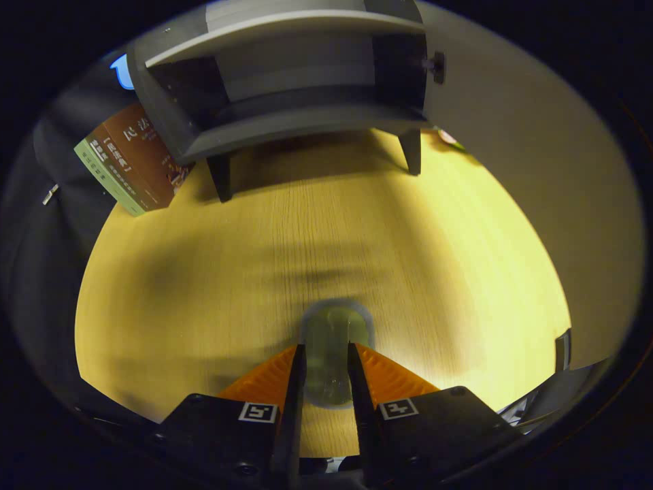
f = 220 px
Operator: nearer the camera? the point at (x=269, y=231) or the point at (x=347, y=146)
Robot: the point at (x=269, y=231)
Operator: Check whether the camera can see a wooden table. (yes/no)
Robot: yes
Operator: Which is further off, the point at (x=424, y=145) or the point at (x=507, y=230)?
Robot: the point at (x=424, y=145)
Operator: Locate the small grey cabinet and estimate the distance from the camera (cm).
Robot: (x=291, y=88), 36.9 cm
